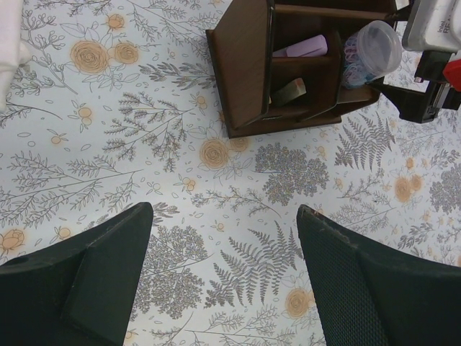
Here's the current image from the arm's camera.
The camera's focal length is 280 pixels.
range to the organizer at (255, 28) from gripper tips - 21.1 cm
